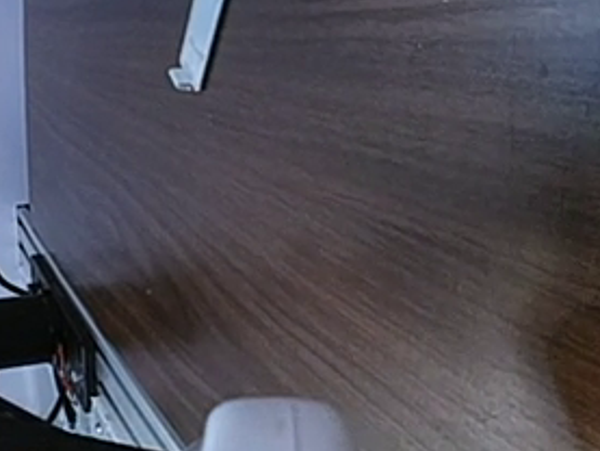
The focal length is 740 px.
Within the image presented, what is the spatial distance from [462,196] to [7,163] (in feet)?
2.19

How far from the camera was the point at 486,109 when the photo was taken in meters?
0.18

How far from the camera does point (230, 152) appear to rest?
0.30m

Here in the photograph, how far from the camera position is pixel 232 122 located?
11.61 inches

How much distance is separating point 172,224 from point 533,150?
0.769 feet

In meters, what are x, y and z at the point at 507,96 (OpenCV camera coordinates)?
(0.050, -0.029, 0.169)

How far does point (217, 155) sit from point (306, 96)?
78 mm

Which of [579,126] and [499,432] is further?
[499,432]

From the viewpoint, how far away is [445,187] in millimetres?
192

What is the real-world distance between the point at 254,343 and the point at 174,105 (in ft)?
0.40

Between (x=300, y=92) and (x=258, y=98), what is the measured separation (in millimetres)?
29

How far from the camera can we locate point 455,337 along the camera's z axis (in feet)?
0.65

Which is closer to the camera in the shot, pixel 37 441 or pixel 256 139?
pixel 37 441

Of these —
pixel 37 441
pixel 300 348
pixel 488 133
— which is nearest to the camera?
pixel 37 441

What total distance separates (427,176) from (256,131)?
3.85 inches

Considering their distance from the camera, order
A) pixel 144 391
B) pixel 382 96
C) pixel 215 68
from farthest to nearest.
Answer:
pixel 144 391, pixel 215 68, pixel 382 96

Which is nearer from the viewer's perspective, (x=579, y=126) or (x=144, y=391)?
(x=579, y=126)

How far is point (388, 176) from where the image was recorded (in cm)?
21.3

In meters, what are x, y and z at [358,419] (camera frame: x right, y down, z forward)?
(0.020, 0.065, 0.242)

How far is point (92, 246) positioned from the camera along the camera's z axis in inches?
20.02

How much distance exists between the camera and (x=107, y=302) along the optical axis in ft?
1.63

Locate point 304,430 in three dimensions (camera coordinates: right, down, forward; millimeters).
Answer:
(1, 18, 63)

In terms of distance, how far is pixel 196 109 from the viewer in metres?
0.32
